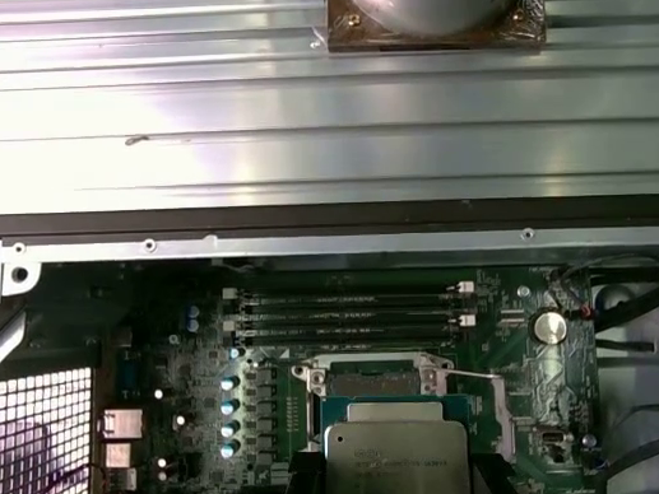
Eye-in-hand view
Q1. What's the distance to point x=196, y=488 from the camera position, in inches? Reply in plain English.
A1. Point x=196, y=488 lies at roughly 12.6in from the camera.

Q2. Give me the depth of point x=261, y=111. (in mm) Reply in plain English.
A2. Point x=261, y=111 has a depth from the camera of 365mm.

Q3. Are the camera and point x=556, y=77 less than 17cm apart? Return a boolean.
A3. False

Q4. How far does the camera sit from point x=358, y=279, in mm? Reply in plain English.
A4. In this image, the depth of point x=358, y=279 is roughly 329mm.

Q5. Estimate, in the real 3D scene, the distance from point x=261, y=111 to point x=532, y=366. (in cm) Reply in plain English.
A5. The distance separating point x=261, y=111 and point x=532, y=366 is roughly 25.3cm.

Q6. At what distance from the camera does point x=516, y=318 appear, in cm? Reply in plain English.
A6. From where the picture was taken, point x=516, y=318 is about 31.7cm away.

